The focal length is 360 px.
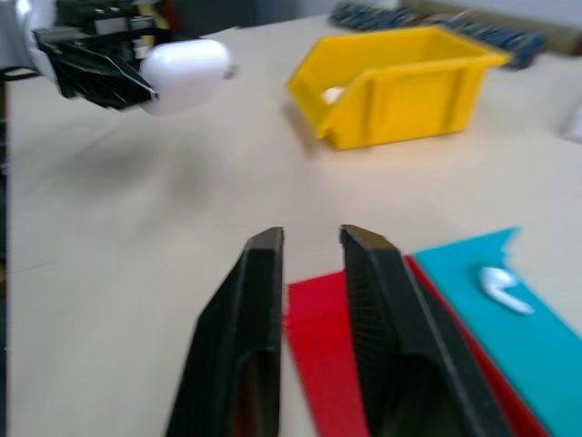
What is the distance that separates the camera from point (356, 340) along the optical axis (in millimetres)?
76

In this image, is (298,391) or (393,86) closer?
(298,391)

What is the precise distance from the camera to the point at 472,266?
23.2 cm

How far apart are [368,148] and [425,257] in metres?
0.169

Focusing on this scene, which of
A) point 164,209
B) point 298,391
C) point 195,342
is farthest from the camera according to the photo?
point 164,209

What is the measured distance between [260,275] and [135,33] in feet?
0.771

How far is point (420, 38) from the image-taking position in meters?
0.429

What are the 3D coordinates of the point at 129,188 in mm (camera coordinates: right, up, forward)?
(-145, 25, 330)

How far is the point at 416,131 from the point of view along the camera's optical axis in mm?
376

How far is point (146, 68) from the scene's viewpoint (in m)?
0.196

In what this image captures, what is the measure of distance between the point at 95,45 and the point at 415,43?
1.167ft

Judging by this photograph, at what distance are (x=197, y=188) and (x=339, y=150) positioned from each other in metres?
0.148

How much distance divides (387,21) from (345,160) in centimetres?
46.8

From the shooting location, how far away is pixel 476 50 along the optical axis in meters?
0.368

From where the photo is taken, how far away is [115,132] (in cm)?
41.5

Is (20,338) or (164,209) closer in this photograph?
(20,338)

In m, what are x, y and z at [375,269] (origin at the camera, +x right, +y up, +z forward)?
(0.017, -0.011, 0.070)

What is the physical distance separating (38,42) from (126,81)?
0.063m

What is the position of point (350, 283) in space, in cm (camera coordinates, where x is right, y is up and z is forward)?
(1.5, -1.6, 8.5)

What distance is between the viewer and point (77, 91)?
0.222m

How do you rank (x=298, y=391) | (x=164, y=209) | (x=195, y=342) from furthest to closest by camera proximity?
1. (x=164, y=209)
2. (x=298, y=391)
3. (x=195, y=342)

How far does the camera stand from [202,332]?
0.065 metres

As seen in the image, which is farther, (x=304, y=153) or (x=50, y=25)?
(x=304, y=153)
